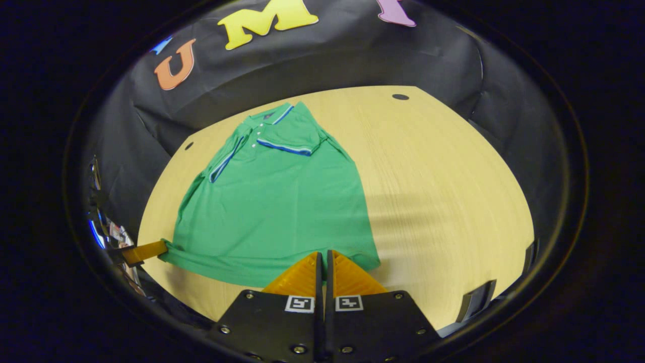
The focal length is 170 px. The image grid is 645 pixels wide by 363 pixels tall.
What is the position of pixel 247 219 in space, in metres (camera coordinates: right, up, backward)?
(-0.120, -0.061, -0.231)

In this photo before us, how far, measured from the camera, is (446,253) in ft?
0.468

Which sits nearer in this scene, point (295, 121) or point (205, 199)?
point (205, 199)

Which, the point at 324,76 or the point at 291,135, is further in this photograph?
the point at 324,76

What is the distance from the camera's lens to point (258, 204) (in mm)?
246

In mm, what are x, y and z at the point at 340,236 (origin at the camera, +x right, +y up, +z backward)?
(21, -71, -192)

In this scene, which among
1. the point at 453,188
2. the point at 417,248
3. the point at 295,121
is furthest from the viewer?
the point at 295,121

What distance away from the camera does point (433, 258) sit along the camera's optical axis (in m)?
0.146

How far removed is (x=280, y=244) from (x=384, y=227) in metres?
0.136

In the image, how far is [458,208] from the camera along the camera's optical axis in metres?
0.174

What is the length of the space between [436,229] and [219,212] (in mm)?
348

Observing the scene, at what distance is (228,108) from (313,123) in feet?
1.588

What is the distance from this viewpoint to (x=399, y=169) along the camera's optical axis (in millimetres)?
239

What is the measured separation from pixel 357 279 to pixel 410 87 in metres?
0.712

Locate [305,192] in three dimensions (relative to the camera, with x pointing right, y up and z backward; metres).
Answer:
(-0.028, -0.012, -0.244)

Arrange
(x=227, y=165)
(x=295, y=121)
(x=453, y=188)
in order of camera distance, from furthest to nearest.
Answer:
(x=295, y=121) → (x=227, y=165) → (x=453, y=188)

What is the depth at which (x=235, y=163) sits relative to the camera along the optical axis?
1.079 ft

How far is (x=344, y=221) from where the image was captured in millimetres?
204

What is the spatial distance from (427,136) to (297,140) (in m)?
0.277

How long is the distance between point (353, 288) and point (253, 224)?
0.190 metres

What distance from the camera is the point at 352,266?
0.109m

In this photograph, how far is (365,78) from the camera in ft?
1.570

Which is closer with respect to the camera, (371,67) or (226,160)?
(226,160)
